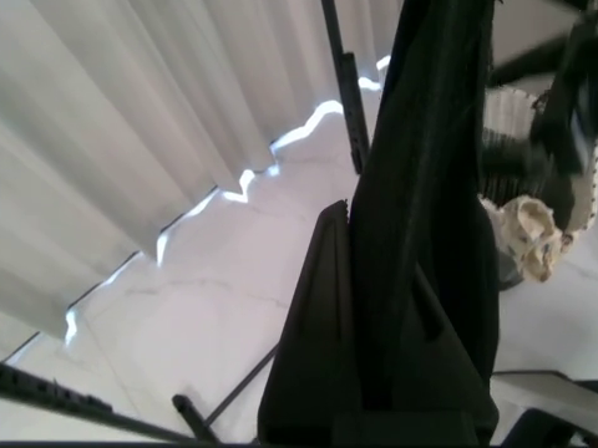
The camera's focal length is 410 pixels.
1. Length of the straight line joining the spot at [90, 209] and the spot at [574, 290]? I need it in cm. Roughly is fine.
Roughly 143 centimetres in a straight line.
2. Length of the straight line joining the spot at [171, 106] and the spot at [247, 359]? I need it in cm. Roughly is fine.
Roughly 80 centimetres in a straight line.
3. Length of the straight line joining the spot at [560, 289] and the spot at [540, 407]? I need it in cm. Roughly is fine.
Roughly 46 centimetres in a straight line.
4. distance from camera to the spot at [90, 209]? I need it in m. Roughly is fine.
Close to 1.27 metres.
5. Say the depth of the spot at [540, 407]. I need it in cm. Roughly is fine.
75 centimetres from the camera.
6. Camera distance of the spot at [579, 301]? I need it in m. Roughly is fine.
Close to 1.06 metres.
